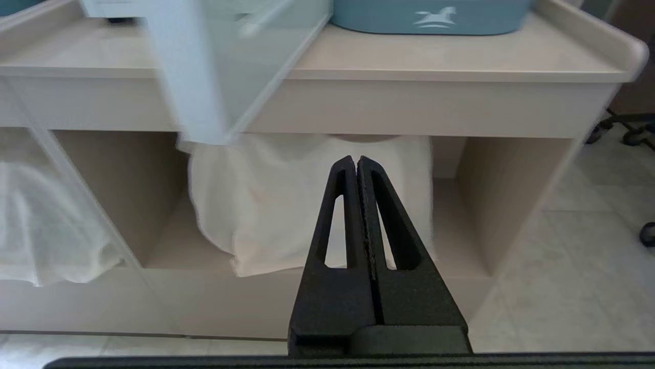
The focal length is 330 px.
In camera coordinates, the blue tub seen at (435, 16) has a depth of 19.5 inches.
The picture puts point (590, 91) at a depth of 17.3 inches.
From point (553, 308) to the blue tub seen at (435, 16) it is 44.5 inches.
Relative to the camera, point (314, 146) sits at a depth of 25.6 inches.
